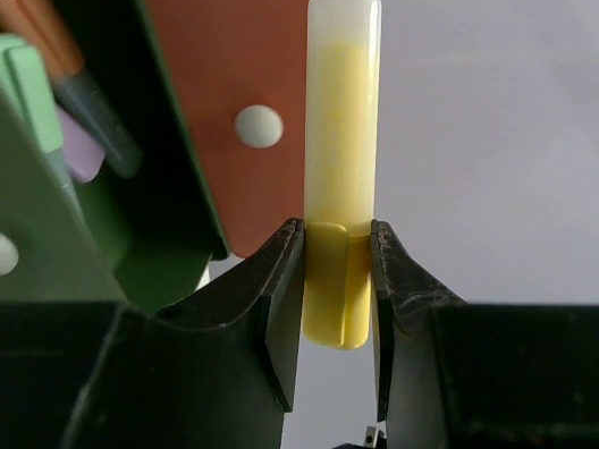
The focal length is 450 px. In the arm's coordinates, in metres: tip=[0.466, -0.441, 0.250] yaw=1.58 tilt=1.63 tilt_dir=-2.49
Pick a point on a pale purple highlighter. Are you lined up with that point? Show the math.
Pale purple highlighter: at (84, 154)
Going straight down, the gripper lands at: (57, 257)
Error right in the picture ≈ -0.026 m (as if seen from straight overhead; perspective puts the point's pixel right of the landing spot)
Error up in the picture ≈ 0.070 m
Picture right, in the arm's axes = (cos(yaw), sin(yaw)) = (cos(1.58), sin(1.58)) = (-0.009, 1.000)
Picture up, in the arm's axes = (-sin(yaw), cos(yaw)) = (-1.000, -0.009)
Move = error right × picture right + error up × picture up = -0.026 × (-0.009, 1.000) + 0.070 × (-1.000, -0.009) = (-0.070, -0.027) m
Goal = tip + move = (0.466, -0.441) + (-0.070, -0.027) = (0.396, -0.468) m
Length of the move = √((-0.070)² + (-0.027)²) = 0.075 m
Lined up (within 0.02 m)? 0.075 ≥ 0.02, so no
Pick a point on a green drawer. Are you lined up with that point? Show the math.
Green drawer: at (148, 233)
Going straight down, the gripper lands at: (57, 257)
Error right in the picture ≈ 0.031 m
Error up in the picture ≈ 0.113 m
Picture right, in the arm's axes = (cos(yaw), sin(yaw)) = (cos(1.58), sin(1.58)) = (-0.009, 1.000)
Picture up, in the arm's axes = (-sin(yaw), cos(yaw)) = (-1.000, -0.009)
Move = error right × picture right + error up × picture up = 0.031 × (-0.009, 1.000) + 0.113 × (-1.000, -0.009) = (-0.113, 0.030) m
Goal = tip + move = (0.466, -0.441) + (-0.113, 0.030) = (0.353, -0.411) m
Length of the move = √((-0.113)² + 0.030²) = 0.117 m
Lined up (within 0.02 m)? 0.117 ≥ 0.02, so no
